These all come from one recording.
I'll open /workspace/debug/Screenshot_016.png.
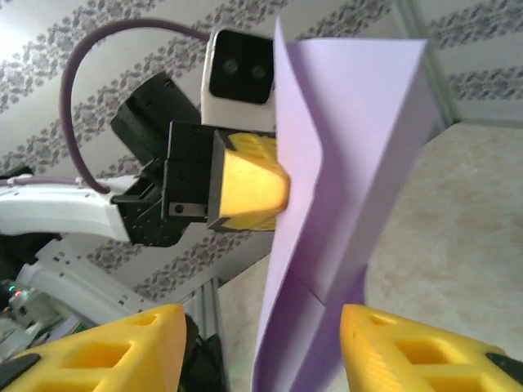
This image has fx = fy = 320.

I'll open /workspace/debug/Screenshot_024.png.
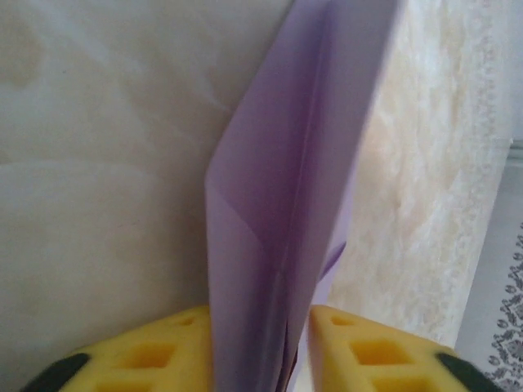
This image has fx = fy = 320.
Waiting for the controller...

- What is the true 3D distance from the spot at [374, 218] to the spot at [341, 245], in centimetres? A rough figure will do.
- The distance of the spot at [374, 218] from the spot at [341, 245] is about 4 centimetres.
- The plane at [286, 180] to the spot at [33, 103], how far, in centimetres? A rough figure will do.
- The distance of the plane at [286, 180] from the spot at [33, 103] is about 7 centimetres.
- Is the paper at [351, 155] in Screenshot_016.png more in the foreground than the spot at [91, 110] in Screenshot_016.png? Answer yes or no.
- Yes.
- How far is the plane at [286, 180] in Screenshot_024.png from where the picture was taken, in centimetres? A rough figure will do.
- By my estimate, the plane at [286, 180] in Screenshot_024.png is 11 centimetres from the camera.
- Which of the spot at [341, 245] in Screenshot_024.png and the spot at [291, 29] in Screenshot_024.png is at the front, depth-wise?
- Of the spot at [341, 245] in Screenshot_024.png and the spot at [291, 29] in Screenshot_024.png, nearest the camera position is the spot at [291, 29] in Screenshot_024.png.
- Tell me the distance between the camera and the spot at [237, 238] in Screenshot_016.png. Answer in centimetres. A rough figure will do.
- In camera coordinates, the spot at [237, 238] in Screenshot_016.png has a depth of 81 centimetres.
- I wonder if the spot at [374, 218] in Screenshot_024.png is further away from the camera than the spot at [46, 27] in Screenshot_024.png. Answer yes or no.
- Yes.
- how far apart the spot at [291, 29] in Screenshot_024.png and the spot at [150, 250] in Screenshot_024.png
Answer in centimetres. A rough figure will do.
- A string stretched from the spot at [291, 29] in Screenshot_024.png to the spot at [150, 250] in Screenshot_024.png would measure 8 centimetres.
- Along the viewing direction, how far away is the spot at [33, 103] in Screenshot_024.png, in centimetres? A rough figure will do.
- Seen from the camera, the spot at [33, 103] in Screenshot_024.png lies at a depth of 6 centimetres.
